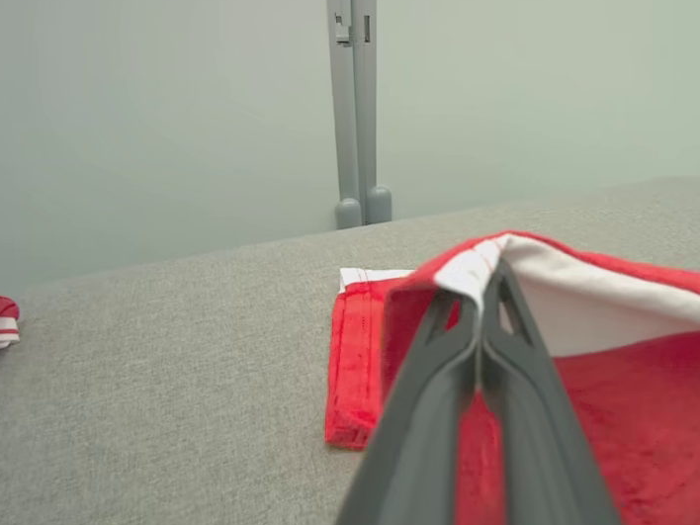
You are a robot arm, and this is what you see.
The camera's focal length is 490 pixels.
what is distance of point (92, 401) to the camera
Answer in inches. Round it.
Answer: about 11 in
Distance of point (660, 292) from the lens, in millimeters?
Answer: about 109 mm
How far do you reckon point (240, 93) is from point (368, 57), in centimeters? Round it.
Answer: about 17 cm
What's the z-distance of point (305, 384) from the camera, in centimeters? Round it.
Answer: about 28 cm
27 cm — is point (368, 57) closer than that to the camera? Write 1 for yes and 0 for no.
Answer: 0
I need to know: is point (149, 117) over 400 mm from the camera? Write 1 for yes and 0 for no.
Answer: 1
